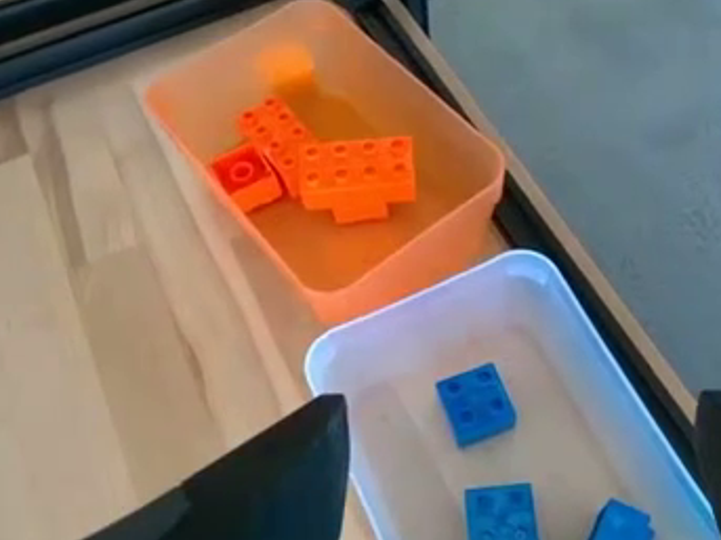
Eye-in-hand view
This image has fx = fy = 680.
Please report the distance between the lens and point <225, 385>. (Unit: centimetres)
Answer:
38.6 cm
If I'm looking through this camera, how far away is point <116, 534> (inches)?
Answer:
2.6 in
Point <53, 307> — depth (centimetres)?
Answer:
42.9 cm
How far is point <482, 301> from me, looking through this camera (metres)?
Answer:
0.350 m
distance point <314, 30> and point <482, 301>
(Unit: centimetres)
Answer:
19.8 cm
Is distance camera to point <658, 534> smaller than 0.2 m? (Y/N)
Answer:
N
